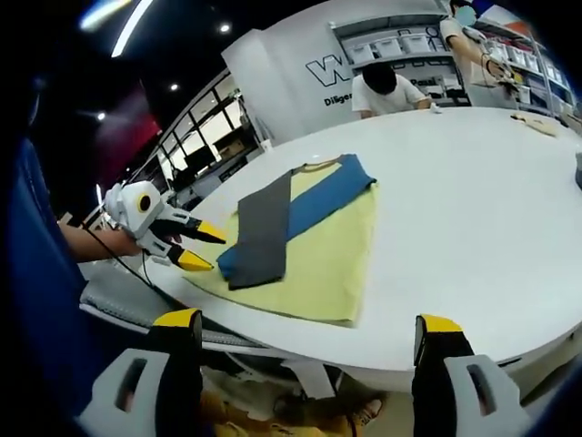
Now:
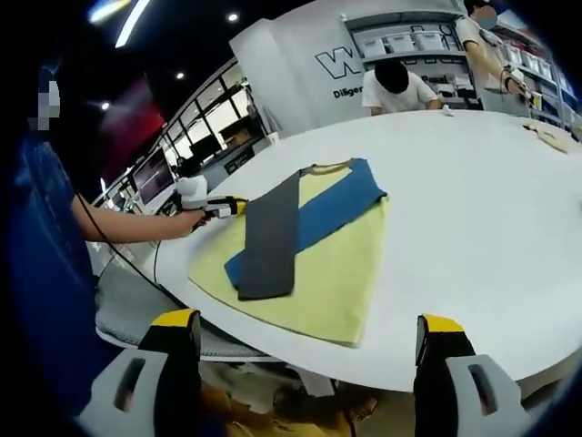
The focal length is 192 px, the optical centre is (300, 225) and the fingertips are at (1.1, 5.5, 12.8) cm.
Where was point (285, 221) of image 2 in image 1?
[277, 214]
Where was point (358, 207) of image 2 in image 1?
[348, 194]
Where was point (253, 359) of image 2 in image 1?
[243, 349]
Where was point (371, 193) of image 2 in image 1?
[361, 181]
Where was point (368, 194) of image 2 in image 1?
[358, 182]
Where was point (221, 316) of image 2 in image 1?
[212, 307]
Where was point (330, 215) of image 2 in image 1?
[321, 204]
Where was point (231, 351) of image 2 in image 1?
[219, 338]
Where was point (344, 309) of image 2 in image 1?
[338, 288]
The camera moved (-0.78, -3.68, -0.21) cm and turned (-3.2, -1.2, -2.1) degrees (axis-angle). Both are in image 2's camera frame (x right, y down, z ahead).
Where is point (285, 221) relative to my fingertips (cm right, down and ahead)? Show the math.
Same point in image 1: (277, 214)
Lens distortion: small
Corrected for the turn = (277, 214) rotated by (3.2, 1.2, 2.1) degrees = (282, 202)
Disparity in y = 202 - 221 = -19 px
Pixels from centre = 202 - 225 = -23 px
Depth = (focal length · move down - pixels from centre · move ahead) / disparity = (192 · (-3.68) - (-23) · (-0.21)) / (-19) = (-706.56 - 4.83) / (-19) = -711.39 / (-19) = 37.4 cm
Right of the camera = (x - centre x) · depth / focal length = (285 - 300) · 37.4 / 192 = -2.9 cm
Down from the camera = (y - centre y) · depth / focal length = (221 - 225) · 37.4 / 192 = -0.8 cm
From the fingertips = (right, down, depth) - fingertips = (-2.9, -0.8, 37.4) - (1.1, 5.5, 12.8) = (-4.0, -6.3, 24.6) cm
Is that point where the fingertips would close? no
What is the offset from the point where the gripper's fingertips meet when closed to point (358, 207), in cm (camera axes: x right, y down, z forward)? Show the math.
Same point in image 1: (348, 194)
Lens distortion: small
Corrected for the turn = (348, 194) rotated by (3.2, 1.2, 2.1) degrees = (354, 185)
Disparity in y = 185 - 207 = -22 px
Pixels from centre = 185 - 225 = -40 px
Depth = (focal length · move down - pixels from centre · move ahead) / disparity = (192 · (-3.68) - (-40) · (-0.21)) / (-22) = (-706.56 - 8.4) / (-22) = -714.96 / (-22) = 32.5 cm
Right of the camera ≈ 10.2 cm
Down from the camera ≈ -3.2 cm
From the fingertips = (right, down, depth) - fingertips = (10.2, -3.2, 32.5) - (1.1, 5.5, 12.8) = (9.1, -8.7, 19.7) cm
Is that point where the fingertips would close? no
